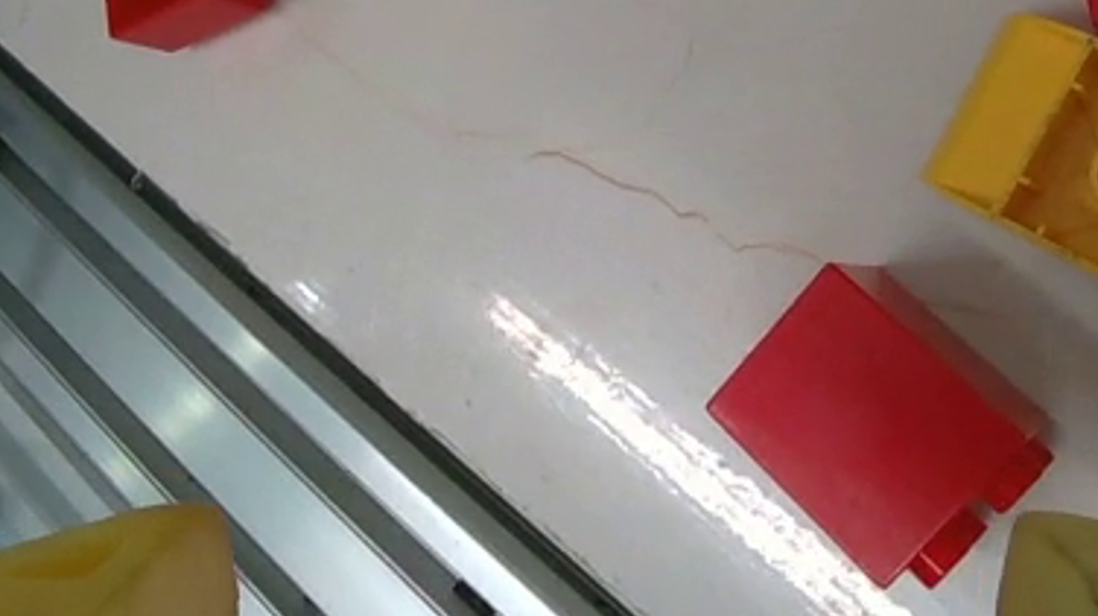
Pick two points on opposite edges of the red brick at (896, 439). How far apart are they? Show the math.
True span ≈ 4.8 cm
Opposite edges: (772, 327), (988, 523)
Span in the image = √((988 - 772)² + (523 - 327)²) = 292 px
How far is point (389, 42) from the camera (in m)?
0.26
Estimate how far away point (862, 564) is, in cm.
16.9
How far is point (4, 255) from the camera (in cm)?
31.7
